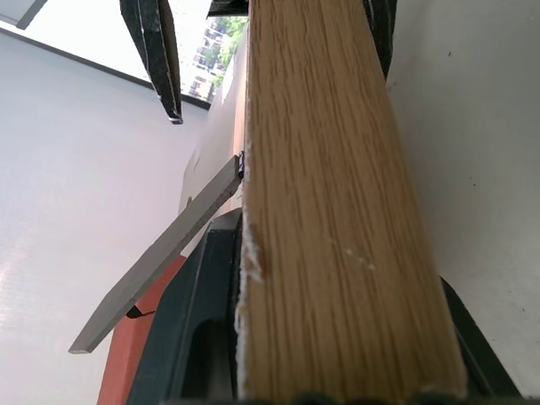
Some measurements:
From the camera's point of view, which is nearer: the spot at pixel 15,283 or the spot at pixel 216,264? spot at pixel 216,264
How much is the distance from the spot at pixel 352,94 to the spot at pixel 402,309 (m)? Digits only. 0.044
how far away is the spot at pixel 402,309 from the camera in this shot
[m] Digits only. 0.057
Of the two, the spot at pixel 182,177 and the spot at pixel 248,98, which is closest to the camera? spot at pixel 248,98
